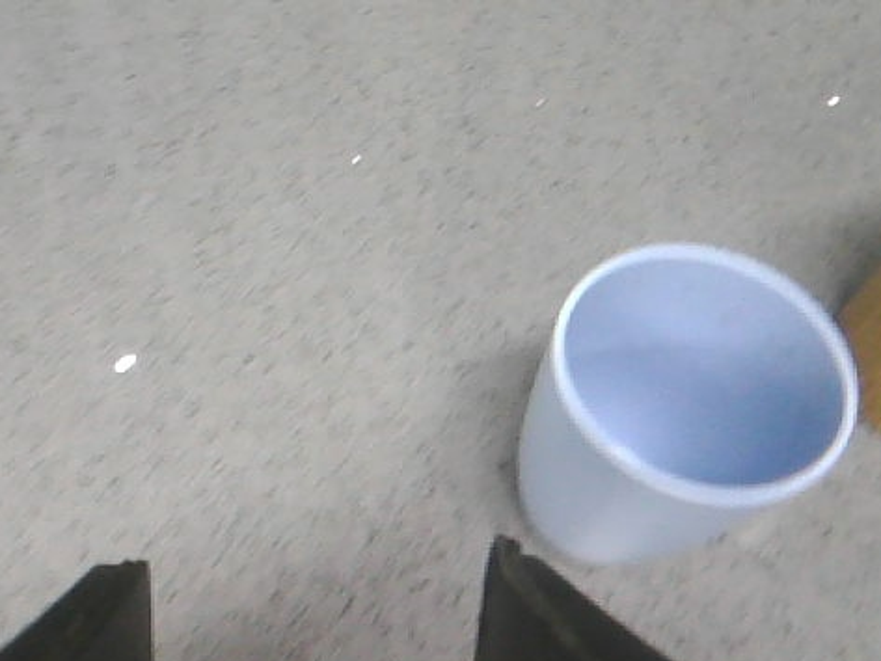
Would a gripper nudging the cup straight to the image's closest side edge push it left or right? right
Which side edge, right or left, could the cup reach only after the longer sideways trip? left
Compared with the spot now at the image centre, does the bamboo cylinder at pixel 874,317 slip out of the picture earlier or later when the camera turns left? earlier
